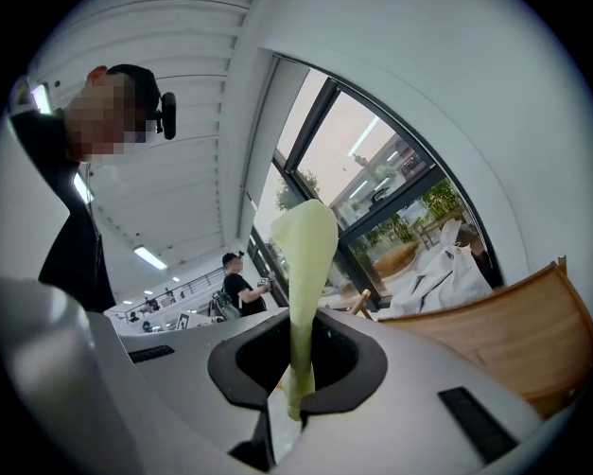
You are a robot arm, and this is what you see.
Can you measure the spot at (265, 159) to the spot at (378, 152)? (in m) 1.15m.
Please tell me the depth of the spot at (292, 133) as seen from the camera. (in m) 1.10m.
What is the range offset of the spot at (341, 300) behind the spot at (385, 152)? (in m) 0.88m.
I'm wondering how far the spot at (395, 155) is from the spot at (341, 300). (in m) 1.50m.
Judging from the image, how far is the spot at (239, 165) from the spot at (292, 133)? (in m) 0.99m.
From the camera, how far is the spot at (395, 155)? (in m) 0.62m.
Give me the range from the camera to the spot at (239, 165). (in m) 1.76m.
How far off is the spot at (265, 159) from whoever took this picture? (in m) 1.42m.
